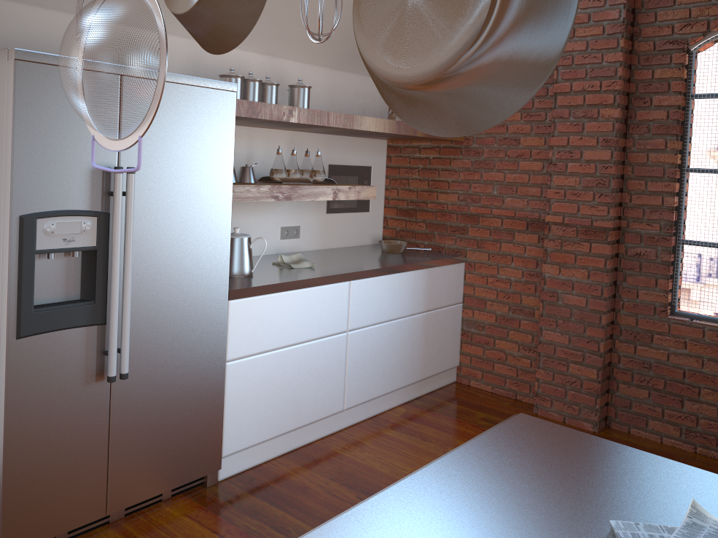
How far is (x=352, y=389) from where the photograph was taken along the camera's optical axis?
3.61 m

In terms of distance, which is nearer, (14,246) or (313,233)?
(14,246)

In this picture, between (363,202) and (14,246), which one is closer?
(14,246)

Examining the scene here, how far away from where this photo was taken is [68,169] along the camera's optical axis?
7.23ft

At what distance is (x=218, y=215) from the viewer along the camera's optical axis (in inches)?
107

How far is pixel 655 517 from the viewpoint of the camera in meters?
1.09

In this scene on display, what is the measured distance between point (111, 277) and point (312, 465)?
141 centimetres

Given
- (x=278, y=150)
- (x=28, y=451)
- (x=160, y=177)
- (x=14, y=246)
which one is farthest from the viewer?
(x=278, y=150)

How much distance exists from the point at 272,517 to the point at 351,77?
279 centimetres

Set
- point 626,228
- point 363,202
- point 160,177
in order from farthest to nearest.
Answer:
point 363,202 → point 626,228 → point 160,177

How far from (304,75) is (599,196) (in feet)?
6.29

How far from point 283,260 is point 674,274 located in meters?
2.16

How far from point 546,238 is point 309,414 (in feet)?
5.58

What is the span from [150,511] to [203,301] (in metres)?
0.86

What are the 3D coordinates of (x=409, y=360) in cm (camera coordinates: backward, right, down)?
(-399, 31, 55)

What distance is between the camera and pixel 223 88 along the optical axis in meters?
2.63

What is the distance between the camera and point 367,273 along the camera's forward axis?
3559mm

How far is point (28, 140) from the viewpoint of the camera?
2087 millimetres

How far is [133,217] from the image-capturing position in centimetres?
236

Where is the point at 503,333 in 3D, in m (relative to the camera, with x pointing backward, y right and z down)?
(-4.22, 0.93, 0.41)

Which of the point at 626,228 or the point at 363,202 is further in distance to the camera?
the point at 363,202

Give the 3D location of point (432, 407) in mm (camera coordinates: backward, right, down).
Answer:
(-4008, 445, 828)

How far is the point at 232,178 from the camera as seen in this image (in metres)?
2.75
